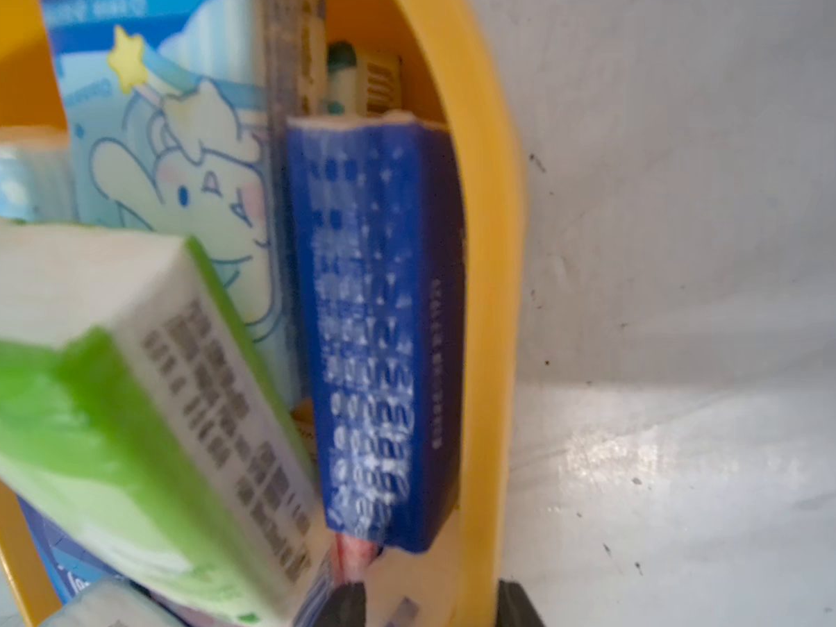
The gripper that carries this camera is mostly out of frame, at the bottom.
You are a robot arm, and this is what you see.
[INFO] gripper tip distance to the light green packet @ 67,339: 8 centimeters.
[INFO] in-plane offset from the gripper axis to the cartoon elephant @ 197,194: Left by 4 centimeters / up by 7 centimeters.
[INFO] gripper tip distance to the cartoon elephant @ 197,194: 9 centimeters.
